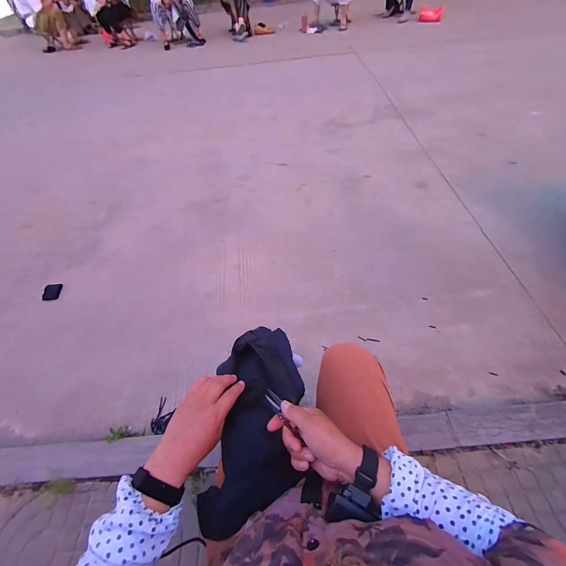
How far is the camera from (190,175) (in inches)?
91.48

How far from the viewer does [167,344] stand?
1.261 m

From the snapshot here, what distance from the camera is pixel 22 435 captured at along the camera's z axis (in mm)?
981

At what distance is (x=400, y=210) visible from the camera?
1580 mm

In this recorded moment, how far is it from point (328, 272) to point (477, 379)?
30.98 inches

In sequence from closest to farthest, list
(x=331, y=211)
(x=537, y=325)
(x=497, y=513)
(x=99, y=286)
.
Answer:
(x=497, y=513) < (x=537, y=325) < (x=99, y=286) < (x=331, y=211)

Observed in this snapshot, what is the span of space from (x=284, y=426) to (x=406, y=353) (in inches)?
34.67

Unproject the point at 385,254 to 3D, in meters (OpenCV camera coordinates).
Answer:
(0.573, -0.162, 1.432)

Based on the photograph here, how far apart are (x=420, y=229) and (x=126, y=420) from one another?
1.712m

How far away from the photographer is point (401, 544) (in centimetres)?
25.7

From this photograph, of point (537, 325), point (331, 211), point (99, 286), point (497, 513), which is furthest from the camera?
point (331, 211)

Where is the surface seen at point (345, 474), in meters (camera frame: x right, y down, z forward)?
(0.090, 0.276, 0.370)

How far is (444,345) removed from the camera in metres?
1.136

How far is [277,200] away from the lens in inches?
68.95

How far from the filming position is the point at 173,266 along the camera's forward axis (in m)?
1.444

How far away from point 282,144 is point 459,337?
195.9 centimetres

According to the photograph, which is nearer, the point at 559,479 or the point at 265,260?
the point at 559,479

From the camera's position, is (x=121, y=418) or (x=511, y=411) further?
(x=121, y=418)

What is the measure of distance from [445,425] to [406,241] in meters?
0.942

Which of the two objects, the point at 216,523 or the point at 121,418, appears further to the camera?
the point at 121,418

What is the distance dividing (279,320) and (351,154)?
1.701 metres

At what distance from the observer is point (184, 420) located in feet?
1.345

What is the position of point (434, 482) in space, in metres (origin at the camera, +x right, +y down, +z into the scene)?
(0.205, 0.270, 0.347)
